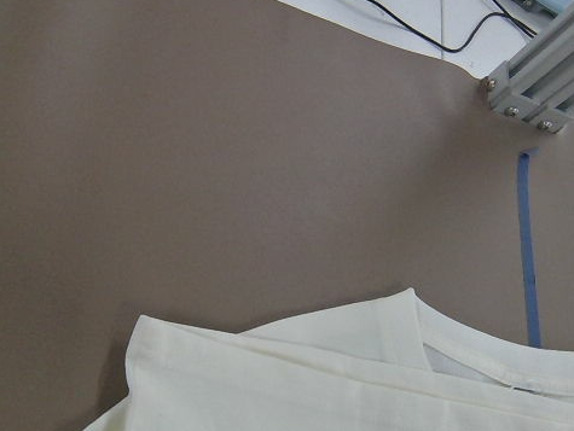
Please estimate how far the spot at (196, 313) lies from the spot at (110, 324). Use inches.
1.7 in
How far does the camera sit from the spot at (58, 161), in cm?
29.7 cm
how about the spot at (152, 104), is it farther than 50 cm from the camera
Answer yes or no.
no
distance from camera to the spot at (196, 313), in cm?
29.0 cm
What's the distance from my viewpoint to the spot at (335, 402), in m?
0.296 m
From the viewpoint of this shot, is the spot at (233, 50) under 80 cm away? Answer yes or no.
yes
